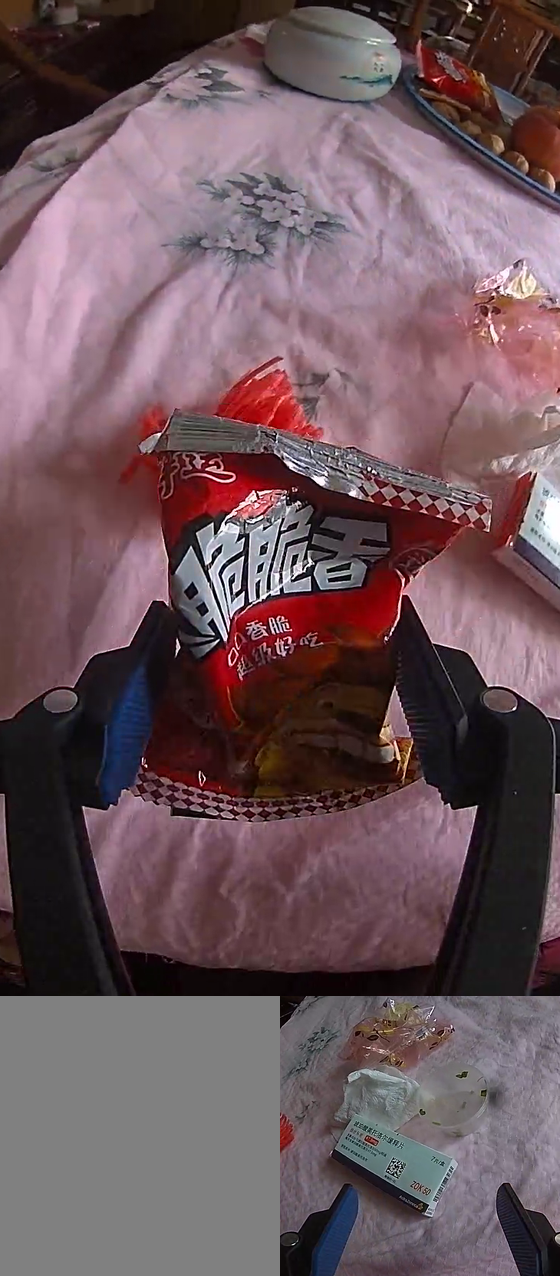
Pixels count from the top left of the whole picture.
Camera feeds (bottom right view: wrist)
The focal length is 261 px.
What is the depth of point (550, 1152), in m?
0.17
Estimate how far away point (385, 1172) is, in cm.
19.5
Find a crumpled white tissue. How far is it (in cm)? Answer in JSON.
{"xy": [378, 1098], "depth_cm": 22.3}
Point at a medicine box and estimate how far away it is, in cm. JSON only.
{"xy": [395, 1161], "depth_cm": 19.6}
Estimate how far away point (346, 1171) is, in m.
0.23
